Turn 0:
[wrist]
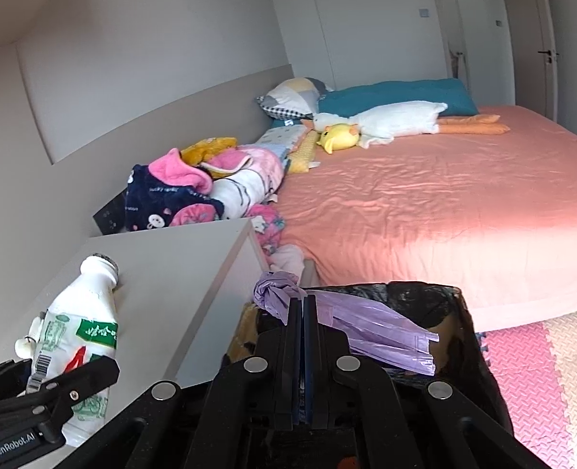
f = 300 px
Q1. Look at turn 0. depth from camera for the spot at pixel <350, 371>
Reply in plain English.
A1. Estimated at 75 millimetres.

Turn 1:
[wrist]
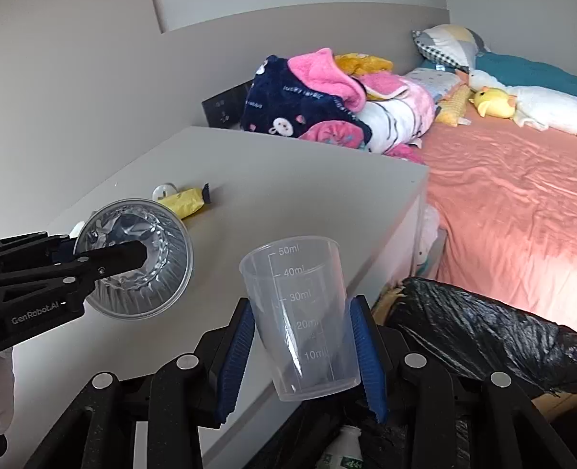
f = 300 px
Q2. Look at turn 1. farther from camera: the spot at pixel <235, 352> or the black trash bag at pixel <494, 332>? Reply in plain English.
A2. I'd go with the black trash bag at pixel <494, 332>.

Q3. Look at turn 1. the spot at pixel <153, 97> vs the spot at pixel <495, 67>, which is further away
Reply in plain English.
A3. The spot at pixel <495, 67> is further away.

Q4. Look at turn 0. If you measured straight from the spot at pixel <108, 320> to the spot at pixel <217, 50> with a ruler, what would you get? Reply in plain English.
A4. Straight line: 1568 millimetres.

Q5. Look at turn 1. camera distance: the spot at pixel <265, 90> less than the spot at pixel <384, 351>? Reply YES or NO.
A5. NO

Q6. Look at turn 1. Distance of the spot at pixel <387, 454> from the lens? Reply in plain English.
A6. Depth: 310 millimetres.

